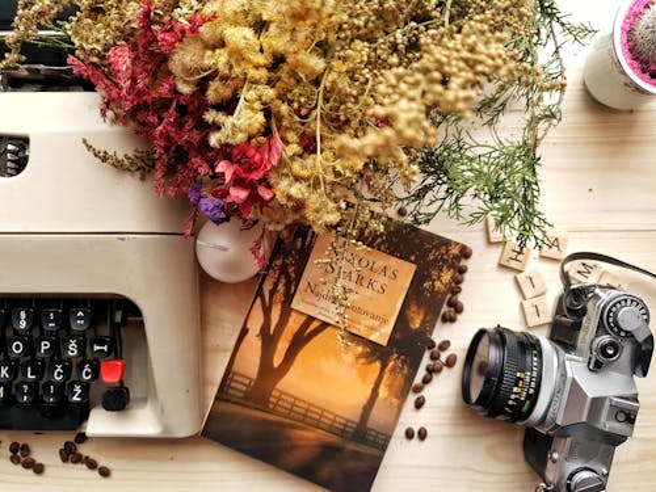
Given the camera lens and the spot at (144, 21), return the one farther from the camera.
the camera lens
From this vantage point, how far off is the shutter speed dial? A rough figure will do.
around 28 inches
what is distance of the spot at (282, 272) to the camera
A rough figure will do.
around 31 inches
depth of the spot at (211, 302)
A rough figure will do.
around 31 inches
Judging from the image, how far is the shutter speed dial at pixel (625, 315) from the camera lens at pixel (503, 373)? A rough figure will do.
around 4 inches
